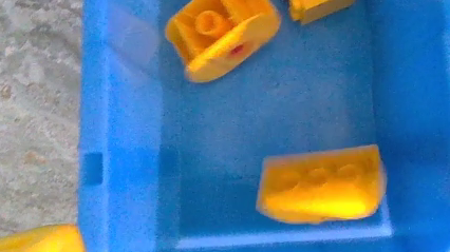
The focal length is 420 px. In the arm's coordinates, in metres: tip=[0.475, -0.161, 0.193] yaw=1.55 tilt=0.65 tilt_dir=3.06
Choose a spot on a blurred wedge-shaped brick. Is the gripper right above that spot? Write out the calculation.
Blurred wedge-shaped brick: pixel (319, 186)
Spot straight below the gripper: (277, 207)
Gap right in the image ≈ 0.021 m
Gap up in the image ≈ 0.011 m
Image right, in the arm's axes = (cos(yaw), sin(yaw)) = (cos(1.55), sin(1.55)) = (0.021, 1.000)
Image up, in the arm's axes = (-sin(yaw), cos(yaw)) = (-1.000, 0.021)
Move = gap right × image right + gap up × image up = 0.021 × (0.021, 1.000) + 0.011 × (-1.000, 0.021) = (-0.011, 0.021) m
Target = tip + move = (0.475, -0.161) + (-0.011, 0.021) = (0.464, -0.140) m
Length of the move = √((-0.011)² + 0.021²) = 0.024 m
Lined up (within 0.02 m)? 0.024 ≥ 0.02, so no
